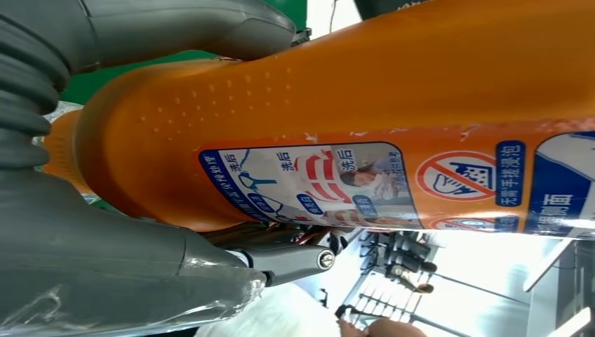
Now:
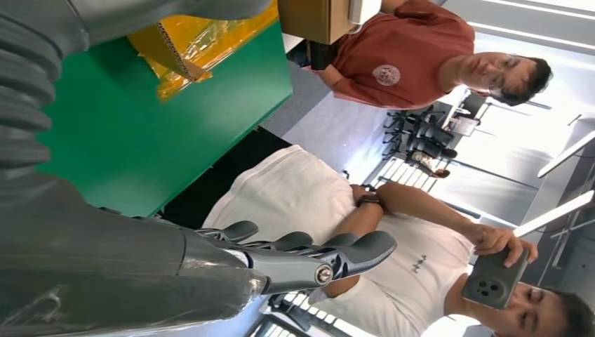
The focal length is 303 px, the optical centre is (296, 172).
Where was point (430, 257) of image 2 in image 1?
out of view
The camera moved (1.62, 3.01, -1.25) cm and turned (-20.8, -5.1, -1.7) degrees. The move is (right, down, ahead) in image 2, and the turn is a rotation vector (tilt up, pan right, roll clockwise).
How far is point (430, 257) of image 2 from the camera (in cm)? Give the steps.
Match in image 1: out of view, so can't triangulate
Estimated depth ≈ 21.7 cm
